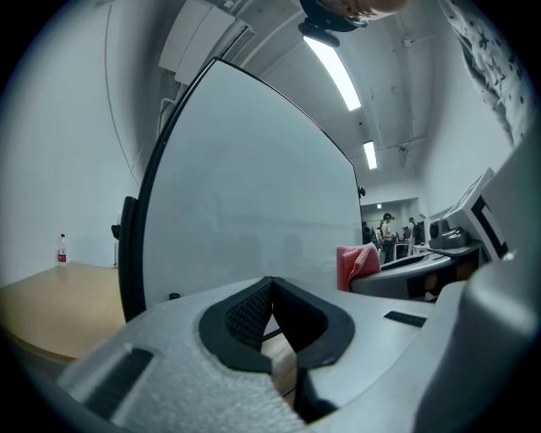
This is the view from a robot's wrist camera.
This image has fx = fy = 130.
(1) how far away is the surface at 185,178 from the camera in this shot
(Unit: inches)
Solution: 8.3 in, roughly.
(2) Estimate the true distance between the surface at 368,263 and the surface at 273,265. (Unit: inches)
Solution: ~9.2 in
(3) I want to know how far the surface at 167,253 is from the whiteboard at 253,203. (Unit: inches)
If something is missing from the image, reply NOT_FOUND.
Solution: approx 7.9 in
